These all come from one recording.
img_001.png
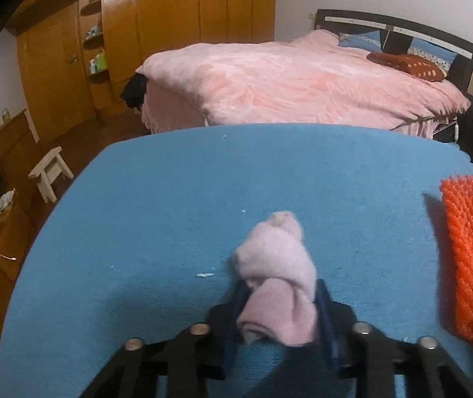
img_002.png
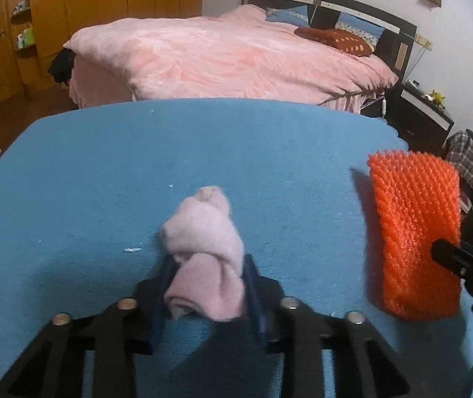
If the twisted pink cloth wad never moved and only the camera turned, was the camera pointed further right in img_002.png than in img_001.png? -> yes
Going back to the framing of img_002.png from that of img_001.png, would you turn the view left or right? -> right
